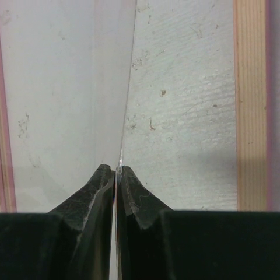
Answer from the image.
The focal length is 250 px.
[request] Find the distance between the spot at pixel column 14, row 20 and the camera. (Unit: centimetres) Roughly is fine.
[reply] ~30 centimetres.
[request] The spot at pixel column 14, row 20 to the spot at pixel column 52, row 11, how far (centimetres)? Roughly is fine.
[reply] ~7 centimetres.
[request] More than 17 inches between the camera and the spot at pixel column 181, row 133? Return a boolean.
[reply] False
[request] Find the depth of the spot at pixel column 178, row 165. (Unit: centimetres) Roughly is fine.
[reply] ~21 centimetres.
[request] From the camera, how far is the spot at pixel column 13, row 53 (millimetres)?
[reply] ~311 millimetres.
